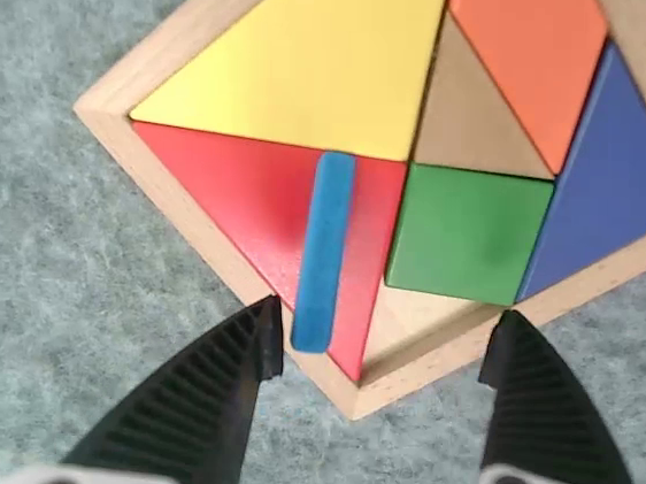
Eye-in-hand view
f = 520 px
- In this picture, how far from the camera is the spot at pixel (229, 215), in cm?
- roughly 15.1 cm
- In this picture, how far from the camera is the spot at pixel (255, 138), in cm?
- roughly 14.1 cm
- In this picture, how far from the camera is the red triangle @ (245, 194), in cm?
- roughly 14.8 cm
- In this picture, how far from the camera is the spot at pixel (427, 461), in cm?
- roughly 18.5 cm
